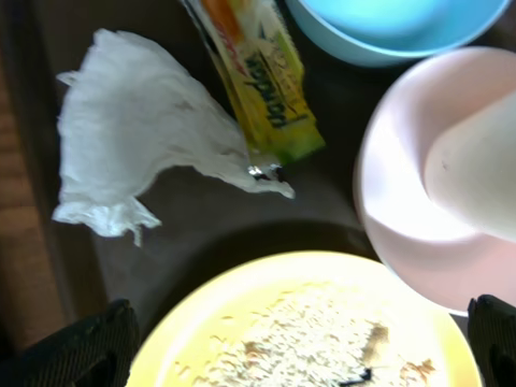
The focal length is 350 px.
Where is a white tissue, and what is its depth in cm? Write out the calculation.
Position in the image: (143, 122)
Edge pixels: (74, 223), (211, 99)
Size in pixels = sqrt((211 - 74)^2 + (223 - 99)^2) = 185 px
Real size: about 8.3 cm
Distance = focal length * real size / size in pixels = 350 * 8.3 / 185 = 15.7 cm
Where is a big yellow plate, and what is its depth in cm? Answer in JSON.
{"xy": [177, 350], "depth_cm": 17.5}
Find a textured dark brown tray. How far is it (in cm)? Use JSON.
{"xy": [227, 227], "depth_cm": 18.3}
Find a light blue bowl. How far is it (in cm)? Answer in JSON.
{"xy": [469, 16], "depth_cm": 17.1}
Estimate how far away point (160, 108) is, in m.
0.157
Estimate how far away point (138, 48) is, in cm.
15.8
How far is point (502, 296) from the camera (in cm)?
16.4
